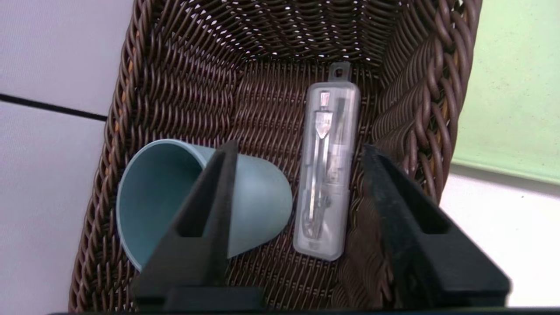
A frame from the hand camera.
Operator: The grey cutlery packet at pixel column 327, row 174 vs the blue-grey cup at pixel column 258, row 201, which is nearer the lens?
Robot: The blue-grey cup, I think.
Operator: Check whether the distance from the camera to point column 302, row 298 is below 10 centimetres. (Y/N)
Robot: N.
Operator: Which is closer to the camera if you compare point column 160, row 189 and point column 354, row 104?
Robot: Point column 160, row 189, by the look of it.
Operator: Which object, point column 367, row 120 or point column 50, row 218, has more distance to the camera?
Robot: It's point column 367, row 120.
